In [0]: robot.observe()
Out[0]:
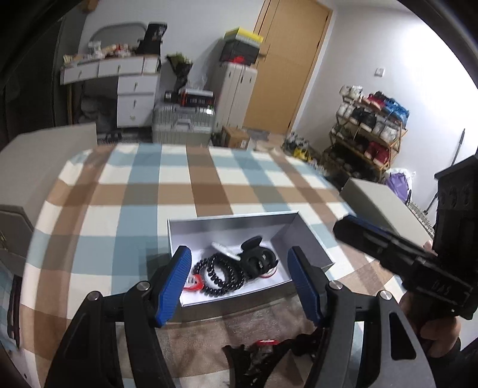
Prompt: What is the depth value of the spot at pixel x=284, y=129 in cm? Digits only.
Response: 235.0

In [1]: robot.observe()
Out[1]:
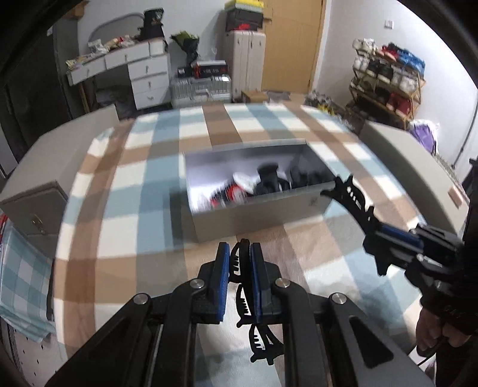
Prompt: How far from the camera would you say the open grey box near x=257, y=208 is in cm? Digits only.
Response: 19.5

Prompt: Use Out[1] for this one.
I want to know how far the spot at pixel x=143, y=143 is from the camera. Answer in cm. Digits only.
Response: 35.5

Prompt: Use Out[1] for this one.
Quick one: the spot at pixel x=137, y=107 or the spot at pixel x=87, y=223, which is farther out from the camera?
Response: spot at pixel x=137, y=107

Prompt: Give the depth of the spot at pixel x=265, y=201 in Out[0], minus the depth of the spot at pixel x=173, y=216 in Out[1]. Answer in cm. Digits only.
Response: 13.0

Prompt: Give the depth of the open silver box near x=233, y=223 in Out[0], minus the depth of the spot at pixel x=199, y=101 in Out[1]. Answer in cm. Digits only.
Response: -100.7

